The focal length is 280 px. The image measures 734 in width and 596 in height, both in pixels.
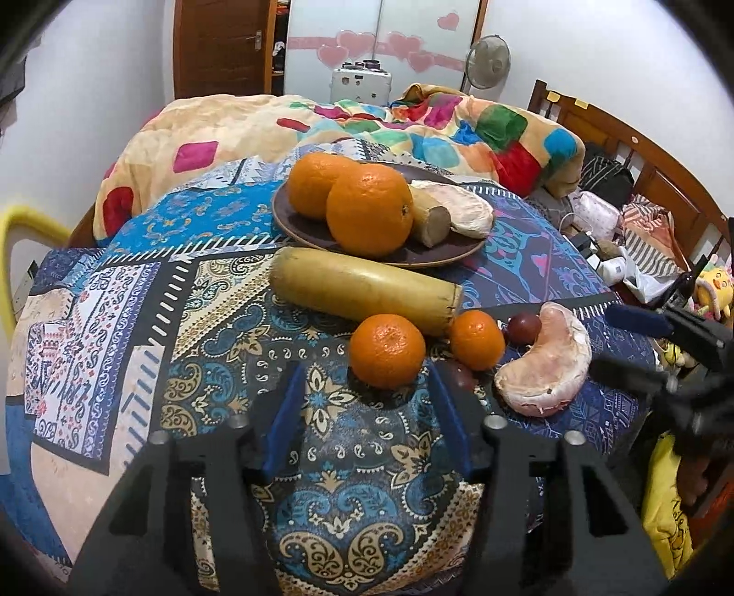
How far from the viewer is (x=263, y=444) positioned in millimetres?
68

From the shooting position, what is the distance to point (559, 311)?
0.553ft

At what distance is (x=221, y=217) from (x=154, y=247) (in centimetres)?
7.3

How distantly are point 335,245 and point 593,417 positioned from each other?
0.709 feet

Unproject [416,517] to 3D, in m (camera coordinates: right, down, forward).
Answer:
(0.020, 0.092, 0.089)

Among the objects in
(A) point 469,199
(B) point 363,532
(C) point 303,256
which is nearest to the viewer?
(B) point 363,532

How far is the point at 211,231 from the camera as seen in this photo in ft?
0.707

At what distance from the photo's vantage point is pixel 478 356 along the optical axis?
0.135m

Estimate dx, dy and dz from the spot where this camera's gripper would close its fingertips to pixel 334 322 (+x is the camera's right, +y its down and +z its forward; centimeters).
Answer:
(-2.0, -1.9, 3.6)

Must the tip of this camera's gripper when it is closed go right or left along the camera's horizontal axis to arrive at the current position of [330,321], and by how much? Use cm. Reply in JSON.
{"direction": "left", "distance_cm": 2.3}

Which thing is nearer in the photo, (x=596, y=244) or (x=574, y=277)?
(x=574, y=277)

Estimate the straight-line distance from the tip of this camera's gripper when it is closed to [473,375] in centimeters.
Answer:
6.3

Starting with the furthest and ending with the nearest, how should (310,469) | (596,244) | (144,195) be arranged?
(596,244), (144,195), (310,469)

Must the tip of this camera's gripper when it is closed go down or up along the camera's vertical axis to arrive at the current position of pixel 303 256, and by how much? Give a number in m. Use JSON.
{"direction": "up", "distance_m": 0.057}

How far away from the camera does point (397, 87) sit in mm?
1653

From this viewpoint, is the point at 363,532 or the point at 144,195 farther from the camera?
the point at 144,195

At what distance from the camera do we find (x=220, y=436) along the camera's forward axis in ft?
0.214

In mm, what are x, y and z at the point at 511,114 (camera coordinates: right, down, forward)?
(390, -495, 579)

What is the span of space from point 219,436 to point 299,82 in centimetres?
213.2

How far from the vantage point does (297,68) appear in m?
1.417

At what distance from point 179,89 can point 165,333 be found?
9.195ft

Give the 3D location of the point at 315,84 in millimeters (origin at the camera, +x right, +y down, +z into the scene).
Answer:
(-369, -1474, 1530)

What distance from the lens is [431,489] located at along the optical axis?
0.328 ft

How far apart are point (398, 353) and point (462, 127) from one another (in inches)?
32.77

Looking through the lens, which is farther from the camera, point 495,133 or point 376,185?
point 495,133

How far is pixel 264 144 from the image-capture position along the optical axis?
1.498 ft

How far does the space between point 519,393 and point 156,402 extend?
19.4 cm
